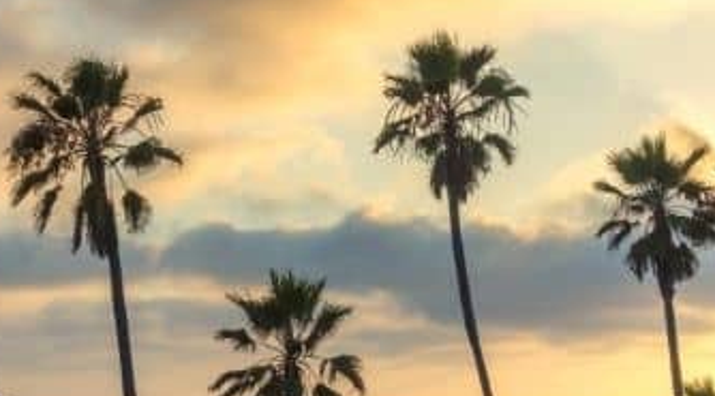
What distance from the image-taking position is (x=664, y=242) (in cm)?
3215

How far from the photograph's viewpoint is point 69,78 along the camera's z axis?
23.0 meters

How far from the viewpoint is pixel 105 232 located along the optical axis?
23.1 metres

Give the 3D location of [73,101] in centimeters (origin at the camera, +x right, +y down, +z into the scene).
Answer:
(-462, -156, 2298)

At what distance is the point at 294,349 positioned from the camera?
25737 millimetres

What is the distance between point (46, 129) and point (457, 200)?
9098 millimetres

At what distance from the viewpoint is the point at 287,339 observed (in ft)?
84.5

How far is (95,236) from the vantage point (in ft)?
75.9

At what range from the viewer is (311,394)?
26001 mm

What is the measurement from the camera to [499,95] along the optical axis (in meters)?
28.4

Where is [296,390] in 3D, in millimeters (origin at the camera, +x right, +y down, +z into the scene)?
(-1122, 3550, 25754)

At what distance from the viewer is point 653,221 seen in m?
32.3

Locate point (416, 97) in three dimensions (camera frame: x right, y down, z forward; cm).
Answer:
(119, -202, 2840)
